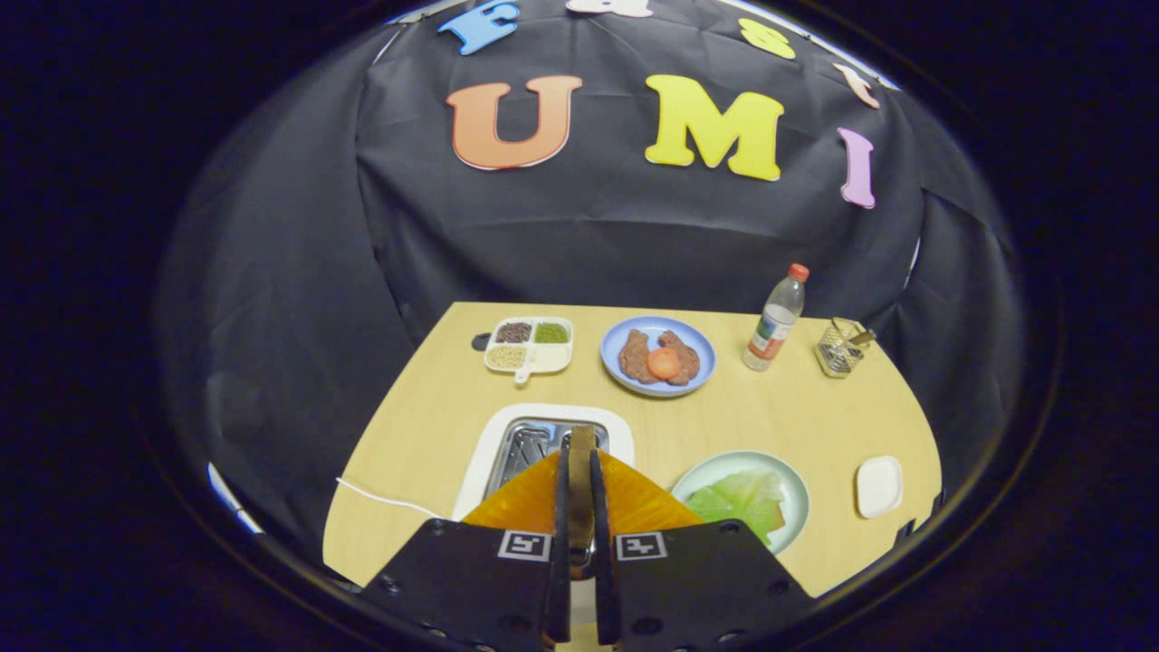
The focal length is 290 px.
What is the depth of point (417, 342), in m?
0.836
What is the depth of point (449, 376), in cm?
46.3
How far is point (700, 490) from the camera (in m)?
0.282
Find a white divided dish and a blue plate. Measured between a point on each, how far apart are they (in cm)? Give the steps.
White divided dish: pixel (545, 356), depth ≈ 49.2 cm
Blue plate: pixel (649, 324), depth ≈ 57.1 cm
Offset in the image plane ≈ 20.4 cm
Depth offset = 57.1 - 49.2 = 7.9 cm
Straight-line distance = sqrt(offset in the image plane^2 + depth offset^2) = sqrt(20.4^2 + 7.9^2) = 21.9 cm
